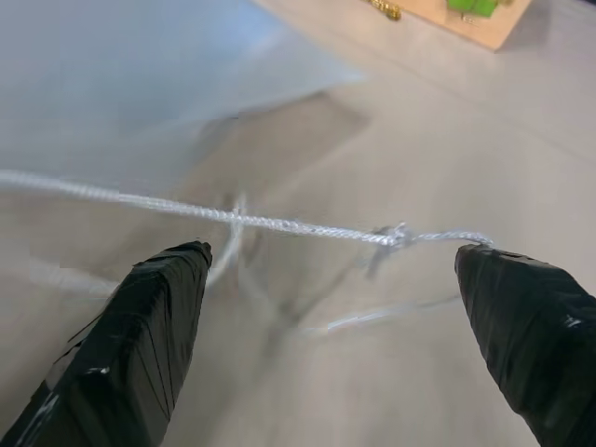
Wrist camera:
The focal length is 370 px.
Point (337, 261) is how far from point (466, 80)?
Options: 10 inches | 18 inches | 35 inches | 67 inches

10 inches

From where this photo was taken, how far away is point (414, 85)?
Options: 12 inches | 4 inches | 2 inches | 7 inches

12 inches

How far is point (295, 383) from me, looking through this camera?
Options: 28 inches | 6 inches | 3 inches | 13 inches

6 inches

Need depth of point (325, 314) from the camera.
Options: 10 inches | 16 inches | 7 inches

7 inches

